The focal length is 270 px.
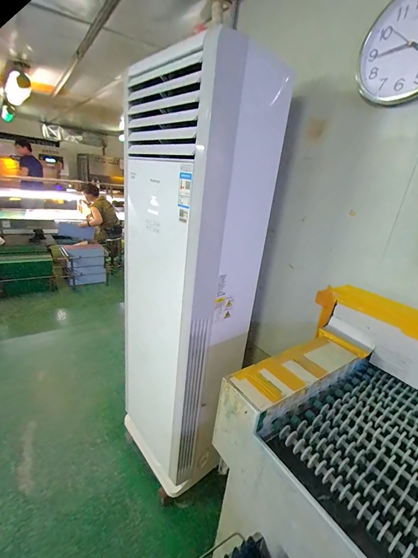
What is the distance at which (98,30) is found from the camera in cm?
188.1

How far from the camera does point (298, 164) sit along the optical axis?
3.923ft

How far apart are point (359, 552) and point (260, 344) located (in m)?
0.932

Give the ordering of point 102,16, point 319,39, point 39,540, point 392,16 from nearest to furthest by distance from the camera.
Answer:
point 392,16 → point 319,39 → point 39,540 → point 102,16

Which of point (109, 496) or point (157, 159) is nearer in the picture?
point (157, 159)

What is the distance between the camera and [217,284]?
1.070m

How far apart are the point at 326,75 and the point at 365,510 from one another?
59.07 inches

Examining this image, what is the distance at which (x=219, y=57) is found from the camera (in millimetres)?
754

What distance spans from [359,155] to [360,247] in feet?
1.123

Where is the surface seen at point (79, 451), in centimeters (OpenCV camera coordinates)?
(-82.8, 110.2, 170.7)

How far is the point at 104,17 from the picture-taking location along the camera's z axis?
1.724 meters

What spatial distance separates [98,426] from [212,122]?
6.773 ft

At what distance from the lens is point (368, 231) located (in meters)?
1.006

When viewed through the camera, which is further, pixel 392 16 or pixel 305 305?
pixel 305 305

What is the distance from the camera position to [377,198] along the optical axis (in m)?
0.963

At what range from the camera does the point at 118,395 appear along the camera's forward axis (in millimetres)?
2276

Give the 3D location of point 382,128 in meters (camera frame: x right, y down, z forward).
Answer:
(0.597, -0.517, 0.922)

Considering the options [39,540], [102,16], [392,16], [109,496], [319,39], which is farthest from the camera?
[102,16]

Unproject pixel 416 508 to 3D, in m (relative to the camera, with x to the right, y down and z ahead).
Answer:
(0.452, 0.499, 0.582)

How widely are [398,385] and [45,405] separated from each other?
2352 millimetres

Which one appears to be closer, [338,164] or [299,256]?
[338,164]

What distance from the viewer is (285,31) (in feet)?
3.397

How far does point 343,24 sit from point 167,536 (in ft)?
8.053
